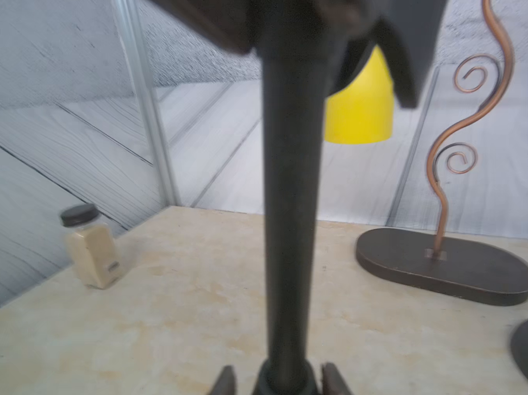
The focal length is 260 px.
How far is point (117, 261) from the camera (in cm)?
37.4
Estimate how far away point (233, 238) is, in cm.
48.5
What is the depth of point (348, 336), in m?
0.282
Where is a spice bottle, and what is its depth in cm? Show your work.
Position in the image: (90, 243)
Opposite edges: (76, 206), (106, 287)
Apparent size = sqrt((106 - 76)^2 + (287 - 206)^2) = 86 px
Real size ≈ 11.0 cm
Depth = focal length * real size / apparent size = 260 * 11.0 / 86 = 33.3 cm
